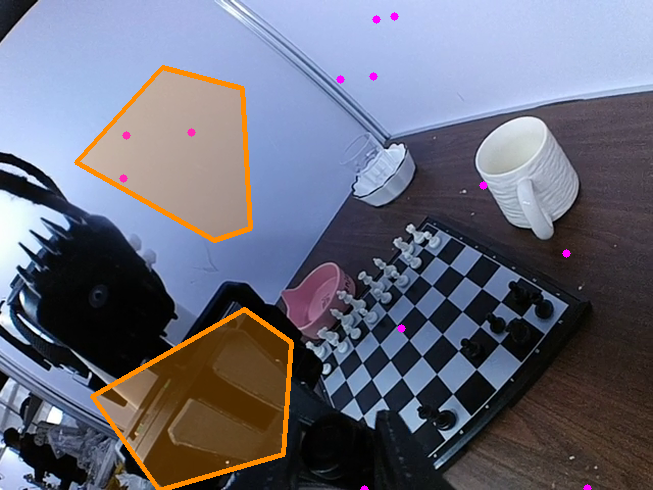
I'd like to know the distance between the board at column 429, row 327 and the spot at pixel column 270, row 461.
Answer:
roughly 12.7 inches
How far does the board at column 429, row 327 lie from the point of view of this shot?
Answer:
roughly 14.2 inches
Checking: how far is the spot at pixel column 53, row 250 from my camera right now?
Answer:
roughly 2.7 inches
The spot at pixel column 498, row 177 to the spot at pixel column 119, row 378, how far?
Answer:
roughly 13.4 inches
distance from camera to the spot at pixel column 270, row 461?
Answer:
roughly 2.6 inches
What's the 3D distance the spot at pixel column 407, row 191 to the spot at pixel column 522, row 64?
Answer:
roughly 11.9 inches
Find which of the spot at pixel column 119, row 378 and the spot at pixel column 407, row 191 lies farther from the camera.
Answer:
the spot at pixel column 407, row 191
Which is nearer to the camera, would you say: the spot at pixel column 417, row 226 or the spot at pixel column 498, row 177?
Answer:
the spot at pixel column 498, row 177
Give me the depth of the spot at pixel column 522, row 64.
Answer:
roughly 16.9 inches
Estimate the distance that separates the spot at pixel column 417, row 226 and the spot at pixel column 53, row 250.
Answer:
roughly 19.7 inches
